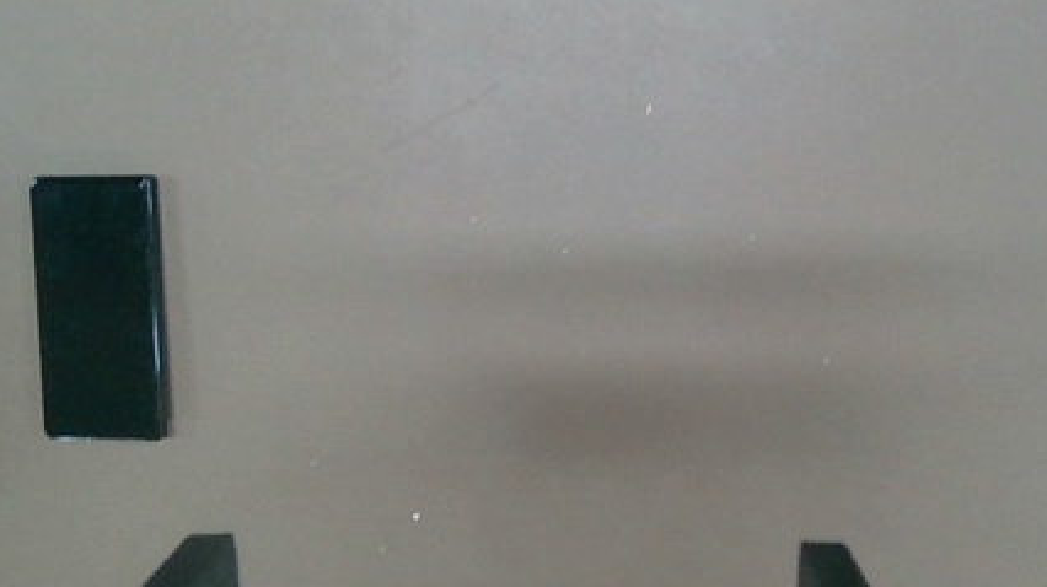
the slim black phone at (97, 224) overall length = 15.3 centimeters
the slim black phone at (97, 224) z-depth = 54.9 centimeters
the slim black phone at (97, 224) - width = 7.6 centimeters
